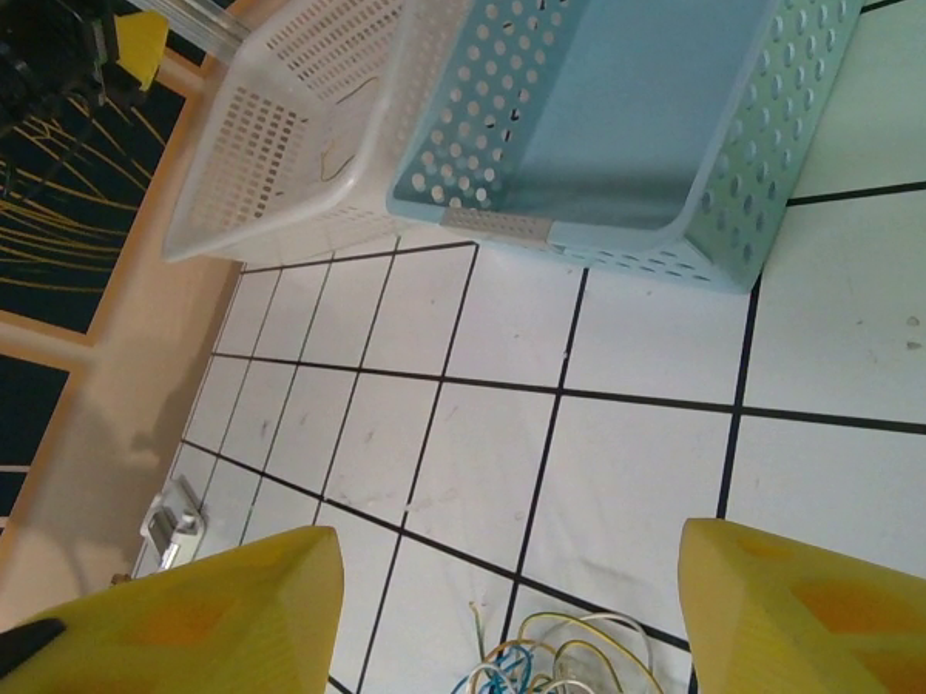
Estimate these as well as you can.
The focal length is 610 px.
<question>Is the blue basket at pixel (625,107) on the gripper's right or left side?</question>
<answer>right</answer>
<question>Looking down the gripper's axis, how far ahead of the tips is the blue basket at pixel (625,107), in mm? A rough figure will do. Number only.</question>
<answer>323</answer>
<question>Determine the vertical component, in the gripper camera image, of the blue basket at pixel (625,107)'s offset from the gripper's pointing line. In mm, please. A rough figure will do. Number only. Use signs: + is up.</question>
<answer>29</answer>
